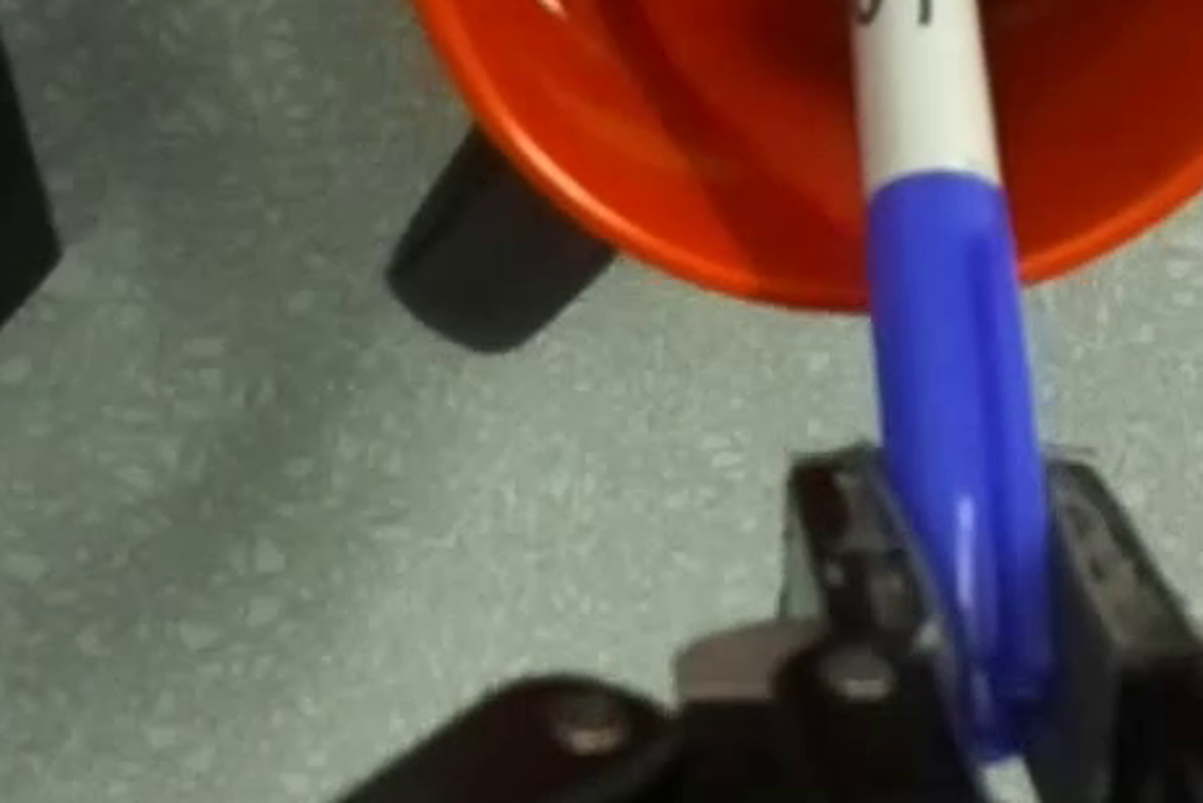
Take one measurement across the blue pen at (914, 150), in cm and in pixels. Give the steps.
Real size ≈ 1.2 cm
Edges: (862, 157), (995, 140)
Apparent size = sqrt((995 - 862)^2 + (157 - 140)^2) = 134 px
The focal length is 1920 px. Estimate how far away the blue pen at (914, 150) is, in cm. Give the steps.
Depth = focal length * real size / apparent size = 1920 * 1.2 / 134 = 17.2 cm
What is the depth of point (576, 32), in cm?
20.8
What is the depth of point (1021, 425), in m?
0.160
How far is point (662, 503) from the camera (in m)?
0.291
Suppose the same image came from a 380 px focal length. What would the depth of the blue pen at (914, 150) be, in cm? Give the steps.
Depth = focal length * real size / apparent size = 380 * 1.2 / 134 = 3.4 cm
